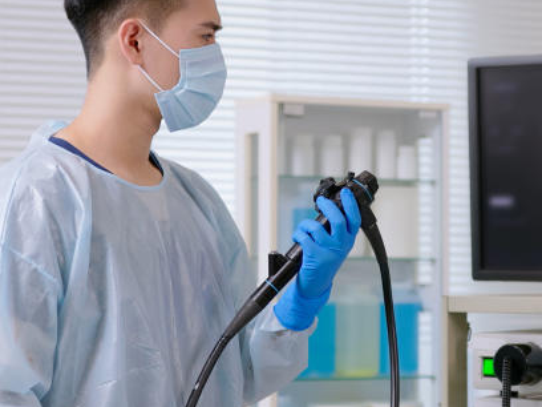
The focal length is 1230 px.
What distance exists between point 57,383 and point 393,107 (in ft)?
4.67

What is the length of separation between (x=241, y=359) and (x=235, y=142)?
3.75ft

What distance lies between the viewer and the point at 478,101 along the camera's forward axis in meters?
2.04

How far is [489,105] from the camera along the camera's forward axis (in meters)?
2.03

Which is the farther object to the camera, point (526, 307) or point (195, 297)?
point (526, 307)

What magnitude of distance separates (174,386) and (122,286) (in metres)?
0.15

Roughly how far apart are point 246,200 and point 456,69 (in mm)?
949

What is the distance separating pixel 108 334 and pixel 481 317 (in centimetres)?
191

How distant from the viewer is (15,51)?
2940 millimetres

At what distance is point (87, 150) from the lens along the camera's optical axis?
1.58 meters

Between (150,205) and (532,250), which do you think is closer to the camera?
(150,205)

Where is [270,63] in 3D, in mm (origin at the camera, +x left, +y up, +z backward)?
(1, 363, -3196)

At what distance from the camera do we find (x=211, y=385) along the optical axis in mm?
1626

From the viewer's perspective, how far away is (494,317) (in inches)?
128

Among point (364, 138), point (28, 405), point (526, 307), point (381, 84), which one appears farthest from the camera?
point (381, 84)

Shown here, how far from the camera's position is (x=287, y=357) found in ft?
5.65

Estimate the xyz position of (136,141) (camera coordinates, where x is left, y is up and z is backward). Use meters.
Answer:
(0.17, 0.08, -1.61)

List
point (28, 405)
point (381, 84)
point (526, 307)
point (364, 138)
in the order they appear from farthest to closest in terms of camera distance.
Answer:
point (381, 84), point (364, 138), point (526, 307), point (28, 405)

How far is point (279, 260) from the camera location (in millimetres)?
1591

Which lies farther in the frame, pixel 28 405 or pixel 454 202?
pixel 454 202

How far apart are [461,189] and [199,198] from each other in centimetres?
175

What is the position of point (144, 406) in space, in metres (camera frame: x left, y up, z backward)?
(0.16, -0.25, -1.51)

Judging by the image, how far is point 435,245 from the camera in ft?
9.06
